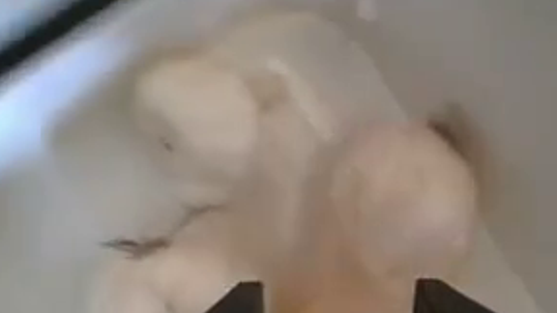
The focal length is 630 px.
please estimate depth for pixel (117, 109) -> about 0.155 metres
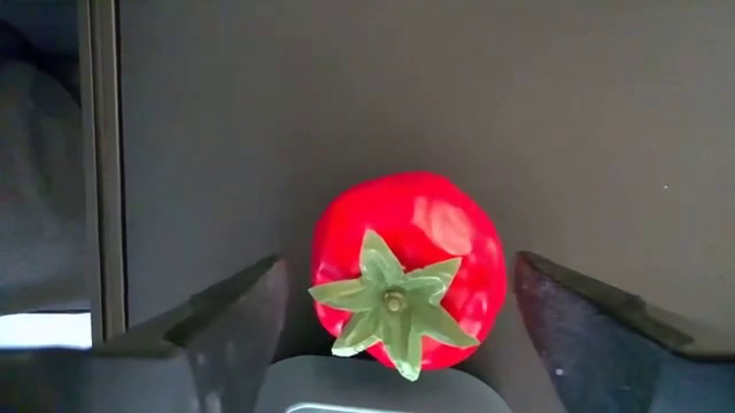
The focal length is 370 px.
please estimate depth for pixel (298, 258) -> about 0.179 metres
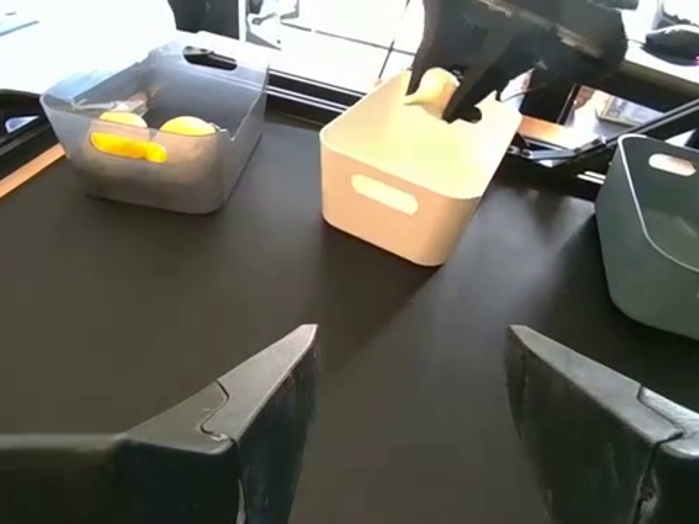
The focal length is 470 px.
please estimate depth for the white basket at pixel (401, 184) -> about 0.351 metres
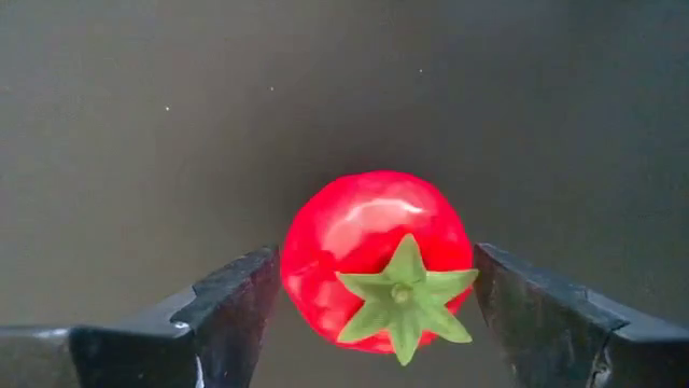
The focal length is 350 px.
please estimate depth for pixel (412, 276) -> about 0.097 metres
